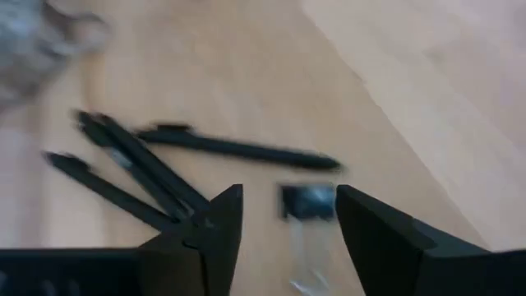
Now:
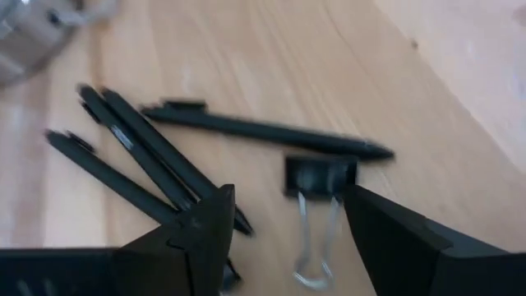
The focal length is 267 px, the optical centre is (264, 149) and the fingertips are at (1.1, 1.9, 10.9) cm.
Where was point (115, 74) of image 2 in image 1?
[107, 100]
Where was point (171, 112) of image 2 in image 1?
[162, 134]
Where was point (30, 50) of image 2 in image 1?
[25, 78]
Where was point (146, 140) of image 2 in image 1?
[141, 159]
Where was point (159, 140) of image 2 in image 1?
[153, 159]
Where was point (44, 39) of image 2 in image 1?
[38, 68]
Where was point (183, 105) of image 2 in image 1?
[172, 128]
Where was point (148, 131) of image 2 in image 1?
[142, 152]
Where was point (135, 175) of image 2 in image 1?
[131, 189]
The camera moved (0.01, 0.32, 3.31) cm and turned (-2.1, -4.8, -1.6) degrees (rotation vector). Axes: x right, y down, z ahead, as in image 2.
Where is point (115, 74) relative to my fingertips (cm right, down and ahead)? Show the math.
Same point in image 1: (107, 100)
Lens distortion: small
Without the rotation = (107, 100) rotated by (2.1, 4.8, 1.6) degrees = (136, 88)
Shift in x = 136 − 115 = 21 px
Pixels from centre = 136 − 264 = -128 px
Depth = (focal length × move right − pixels from centre × move ahead) ÷ shift = (267 × 0.01 − (-128) × 3.31) ÷ 21 = (2.67 − (-423.68)) ÷ 21 = 426.35 ÷ 21 = 20.3 cm
Right of the camera = (x − centre x) × depth ÷ focal length = (115 − 264) × 20.3 ÷ 267 = -11.3 cm
Down from the camera = (y − centre y) × depth ÷ focal length = (74 − 149) × 20.3 ÷ 267 = -5.7 cm
Offset = (right, down, depth) − fingertips = (-11.3, -5.7, 20.3) − (1.1, 1.9, 10.9) = (-12.4, -7.6, 9.4) cm
Between the fingers? no
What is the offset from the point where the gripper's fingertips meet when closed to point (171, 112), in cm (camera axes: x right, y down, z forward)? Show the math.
Same point in image 1: (162, 134)
Lens distortion: small
Without the rotation = (162, 134) rotated by (2.1, 4.8, 1.6) degrees = (187, 122)
Shift in x = 187 − 171 = 16 px
Pixels from centre = 187 − 264 = -77 px
Depth = (focal length × move right − pixels from centre × move ahead) ÷ shift = (267 × 0.01 − (-77) × 3.31) ÷ 16 = (2.67 − (-254.87)) ÷ 16 = 257.54 ÷ 16 = 16.1 cm
Right of the camera = (x − centre x) × depth ÷ focal length = (171 − 264) × 16.1 ÷ 267 = -5.6 cm
Down from the camera = (y − centre y) × depth ÷ focal length = (112 − 149) × 16.1 ÷ 267 = -2.2 cm
Offset = (right, down, depth) − fingertips = (-5.6, -2.2, 16.1) − (1.1, 1.9, 10.9) = (-6.7, -4.1, 5.2) cm
Between the fingers? no
